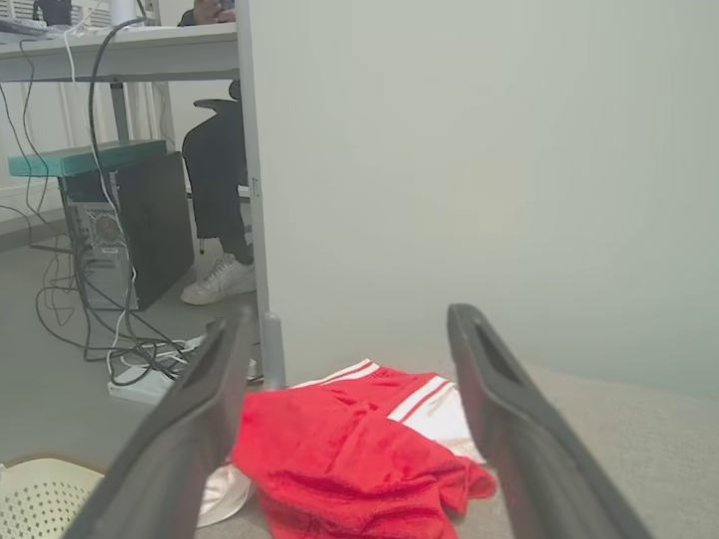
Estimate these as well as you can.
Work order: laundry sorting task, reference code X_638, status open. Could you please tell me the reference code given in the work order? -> The reference code is X_638.
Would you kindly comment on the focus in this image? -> The gripper fingers in the foreground are blurry, while the red cloth behind them is clearer.
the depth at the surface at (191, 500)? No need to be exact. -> approx. 7 centimetres
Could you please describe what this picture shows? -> Two gripper fingers are in front of a crumpled red and white garment beside a pale partition, with a person sitting at a desk with a computer tower and cables in the background.
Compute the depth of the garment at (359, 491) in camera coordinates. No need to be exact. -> approx. 30 centimetres
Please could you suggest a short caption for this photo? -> Robot gripper facing a crumpled red garment
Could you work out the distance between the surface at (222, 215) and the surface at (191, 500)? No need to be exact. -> approx. 166 centimetres
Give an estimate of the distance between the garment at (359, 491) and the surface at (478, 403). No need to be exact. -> approx. 25 centimetres
